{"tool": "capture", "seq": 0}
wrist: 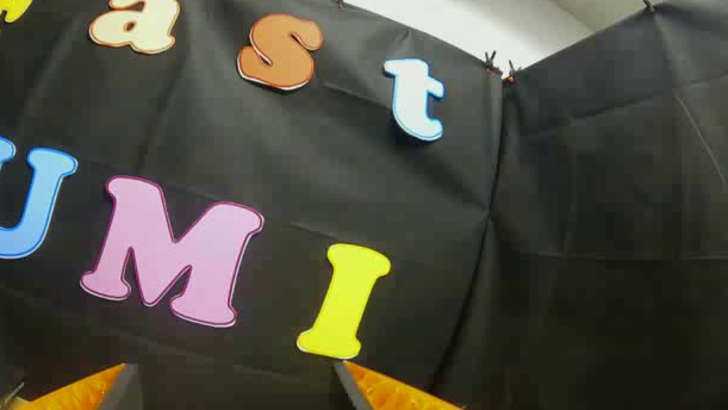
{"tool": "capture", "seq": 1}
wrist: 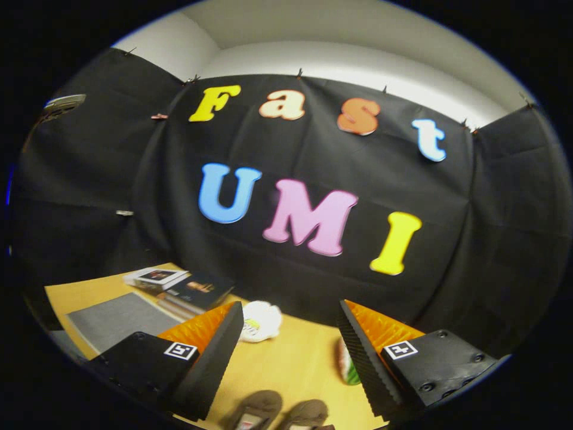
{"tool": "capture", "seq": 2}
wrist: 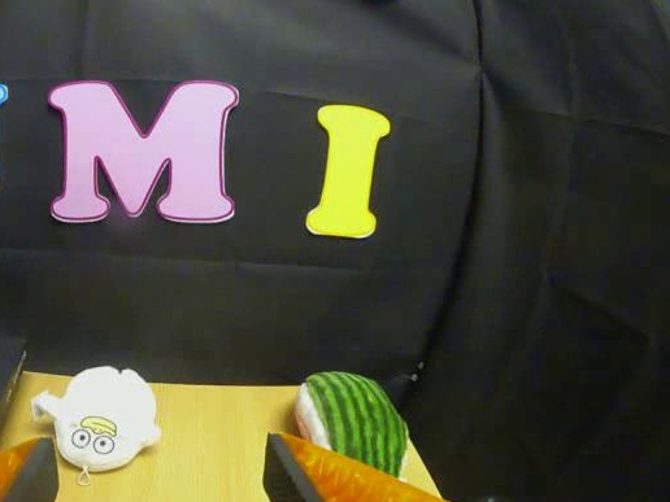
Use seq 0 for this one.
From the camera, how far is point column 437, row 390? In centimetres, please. 94.6 cm
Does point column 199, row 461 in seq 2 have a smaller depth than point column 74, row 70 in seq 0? yep
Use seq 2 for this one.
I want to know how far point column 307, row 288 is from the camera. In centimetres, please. 92.3 cm
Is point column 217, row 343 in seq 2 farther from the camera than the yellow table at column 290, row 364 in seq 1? yep
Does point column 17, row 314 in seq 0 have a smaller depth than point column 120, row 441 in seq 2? nope
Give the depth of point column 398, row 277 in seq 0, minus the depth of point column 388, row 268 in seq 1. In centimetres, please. 16.9 cm
